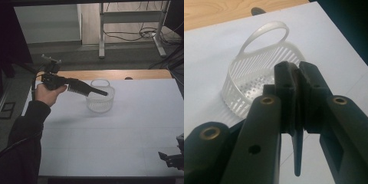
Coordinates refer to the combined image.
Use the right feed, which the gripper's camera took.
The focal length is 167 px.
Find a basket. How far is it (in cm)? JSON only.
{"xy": [247, 80], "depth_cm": 32.1}
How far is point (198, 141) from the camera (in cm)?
5.9
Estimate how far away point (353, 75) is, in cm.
50.5
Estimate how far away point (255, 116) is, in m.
0.072
